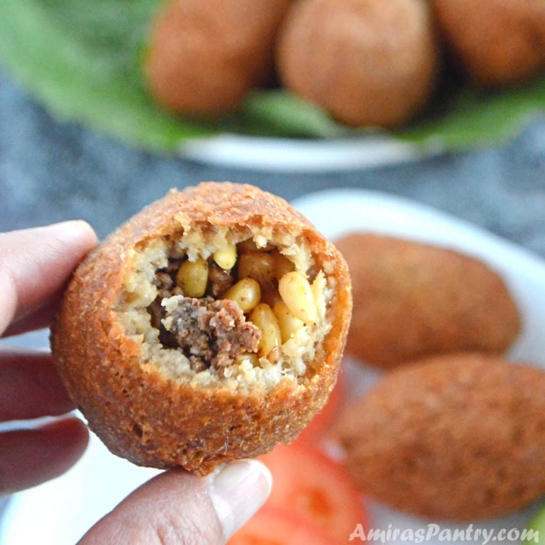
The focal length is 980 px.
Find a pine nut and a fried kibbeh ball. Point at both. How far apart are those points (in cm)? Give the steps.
Pine nut: at (266, 328), depth ≈ 15.6 cm
Fried kibbeh ball: at (204, 328), depth ≈ 15.3 cm
Offset across the image ≈ 1.0 cm
Depth offset = 15.6 - 15.3 = 0.3 cm
Distance = √(offset across the image² + depth offset²) = √(1.0² + 0.3²) = 1.0 cm
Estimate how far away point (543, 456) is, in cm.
23.2
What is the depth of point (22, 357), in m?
0.22
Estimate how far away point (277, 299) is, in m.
0.16
